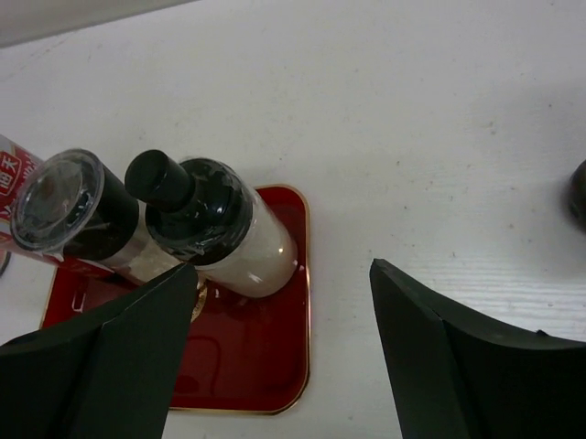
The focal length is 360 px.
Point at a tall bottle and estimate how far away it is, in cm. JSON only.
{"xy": [208, 219], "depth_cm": 18.3}
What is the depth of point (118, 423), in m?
0.08
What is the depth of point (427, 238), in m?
0.26
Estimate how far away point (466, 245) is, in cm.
25.3
